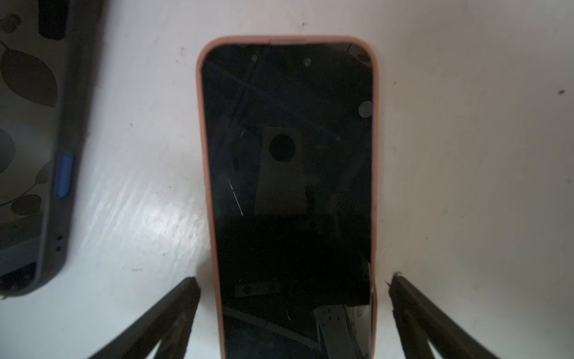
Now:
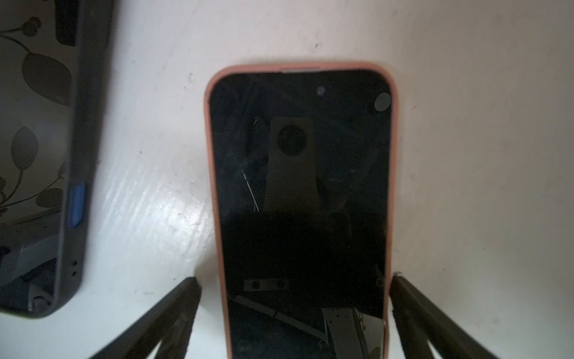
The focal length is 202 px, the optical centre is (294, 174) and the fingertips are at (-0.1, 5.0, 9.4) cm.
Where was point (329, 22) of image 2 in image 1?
[315, 3]
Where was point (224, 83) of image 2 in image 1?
[216, 64]
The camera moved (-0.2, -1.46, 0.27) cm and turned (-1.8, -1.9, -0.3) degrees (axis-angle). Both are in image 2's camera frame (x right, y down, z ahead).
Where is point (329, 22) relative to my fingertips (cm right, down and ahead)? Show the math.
In image 1: (315, 3)
Lens distortion: small
Corrected for the turn = (315, 3) rotated by (1.8, 1.9, 0.3) degrees = (323, -9)
Shift in y = -9 - 22 = -31 px
Pixels from centre = -9 - 174 = -183 px
Depth = (focal length · move down - pixels from centre · move ahead) / shift = (202 · (-1.46) - (-183) · 0.27) / (-31) = (-294.92 - (-49.41)) / (-31) = -245.51 / (-31) = 7.9 cm
Right of the camera ≈ 1.4 cm
Down from the camera ≈ -5.6 cm
Offset = (right, down, depth) - fingertips = (1.4, -5.6, 7.9) - (-0.1, 5.0, 9.4) = (1.5, -10.6, -1.5) cm
If I closed now, would that point be between the fingertips? no
